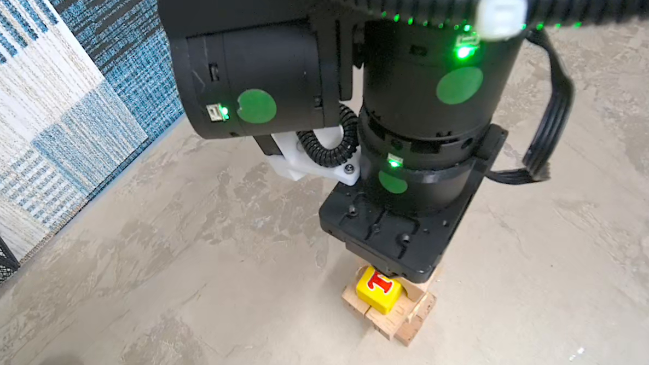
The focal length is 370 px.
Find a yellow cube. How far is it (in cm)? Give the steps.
Pixel: (380, 290)
Endpoints: (360, 280), (396, 301)
Size in pixels = √((396 − 360)² + (301 − 280)²) = 42 px
Physical size ≈ 3.2 cm
Depth = focal length × physical size ÷ size in pixels = 370 × 3.2 ÷ 42 = 28.2 cm
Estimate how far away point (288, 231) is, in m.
0.436
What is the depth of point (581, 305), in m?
0.322
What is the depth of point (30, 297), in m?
0.478
